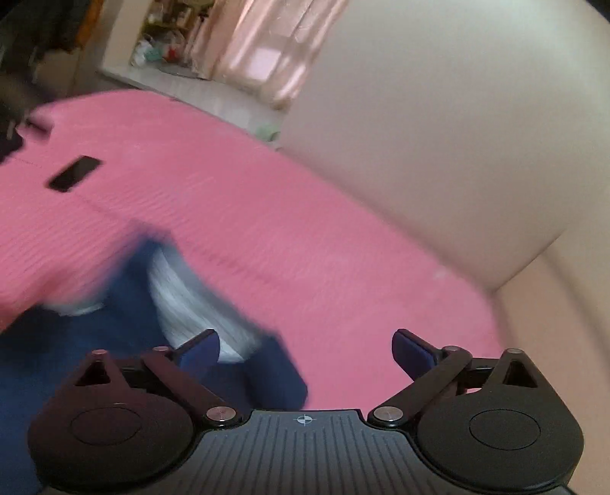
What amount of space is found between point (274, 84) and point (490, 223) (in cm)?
151.8

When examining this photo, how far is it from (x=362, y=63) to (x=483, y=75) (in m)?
0.441

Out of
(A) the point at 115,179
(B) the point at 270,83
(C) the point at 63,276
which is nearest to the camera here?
(C) the point at 63,276

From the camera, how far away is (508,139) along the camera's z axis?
28.42 inches

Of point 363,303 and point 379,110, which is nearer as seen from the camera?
point 363,303

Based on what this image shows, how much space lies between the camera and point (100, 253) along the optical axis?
1.348 feet

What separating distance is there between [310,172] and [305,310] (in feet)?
2.214

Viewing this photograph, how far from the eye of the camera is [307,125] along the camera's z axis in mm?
1023

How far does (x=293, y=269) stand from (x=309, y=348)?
0.187 meters

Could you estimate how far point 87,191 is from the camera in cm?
48.1

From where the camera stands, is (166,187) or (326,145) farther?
(326,145)

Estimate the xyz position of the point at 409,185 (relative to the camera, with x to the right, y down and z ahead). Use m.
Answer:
(0.403, -0.284, 0.983)

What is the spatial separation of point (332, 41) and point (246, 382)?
110.6 cm

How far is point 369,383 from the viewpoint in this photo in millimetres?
476

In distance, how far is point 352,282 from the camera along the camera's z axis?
669mm

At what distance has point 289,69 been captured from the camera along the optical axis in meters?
1.525

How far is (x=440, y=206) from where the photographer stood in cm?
96.8

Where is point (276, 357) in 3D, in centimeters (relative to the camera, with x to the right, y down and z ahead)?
(-3.9, 15.2, 43.7)

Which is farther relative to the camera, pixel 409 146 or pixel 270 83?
pixel 270 83

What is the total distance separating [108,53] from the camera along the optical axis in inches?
43.45

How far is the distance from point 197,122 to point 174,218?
0.641m

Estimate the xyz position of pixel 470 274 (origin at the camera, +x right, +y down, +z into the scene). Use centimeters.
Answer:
(70.7, 5.1, 104.0)

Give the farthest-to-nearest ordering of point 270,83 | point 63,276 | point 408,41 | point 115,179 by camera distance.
point 270,83, point 408,41, point 115,179, point 63,276
